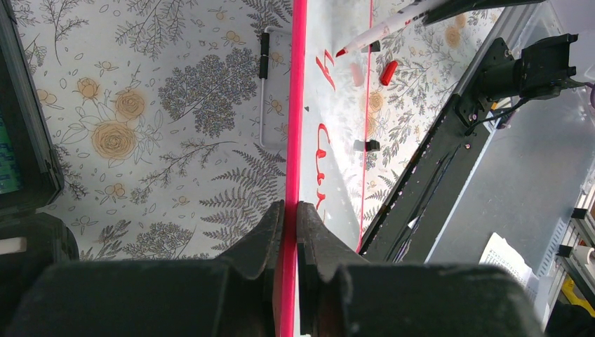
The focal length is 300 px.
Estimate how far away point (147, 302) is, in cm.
3.1
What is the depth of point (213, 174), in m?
0.357
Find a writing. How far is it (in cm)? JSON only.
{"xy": [327, 54], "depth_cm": 19.8}
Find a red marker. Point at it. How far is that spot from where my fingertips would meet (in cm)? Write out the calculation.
Where the fingertips would meet: pixel (294, 209), depth ≈ 14.9 cm
Red marker: pixel (385, 80), depth ≈ 46.4 cm
Ahead = object depth − fingertip depth = 46.4 − 14.9 = 31.5 cm
Right of the fingertips ≈ 13.6 cm
Down from the fingertips ≈ -16.0 cm
Total distance = √(ahead² + right² + down²) = √(31.5² + 13.6² + (-16.0)²) = 37.9 cm
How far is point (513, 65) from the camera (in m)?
0.513
